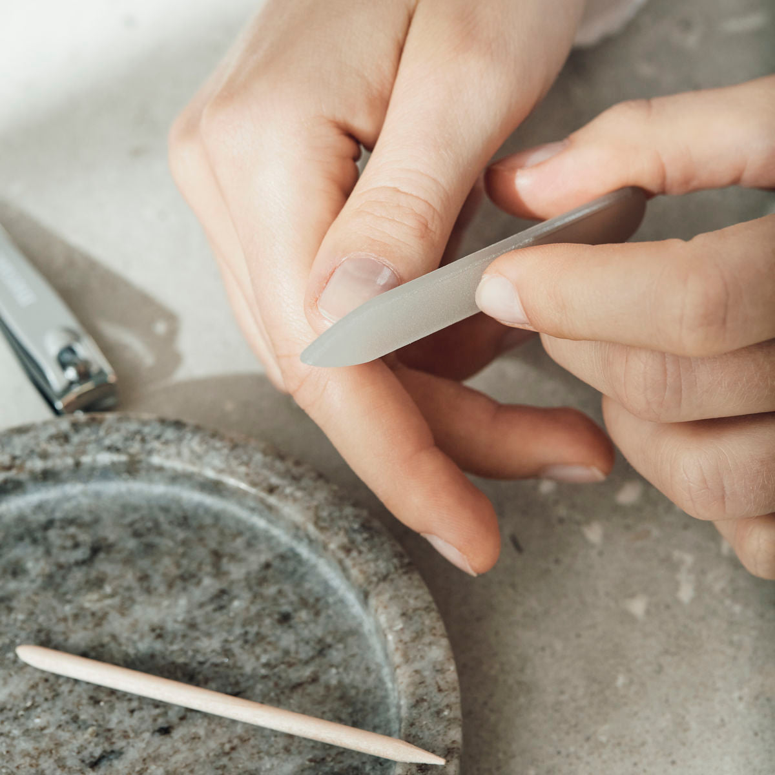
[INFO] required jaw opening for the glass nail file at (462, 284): 0.01 m
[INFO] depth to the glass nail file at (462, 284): 0.19 m
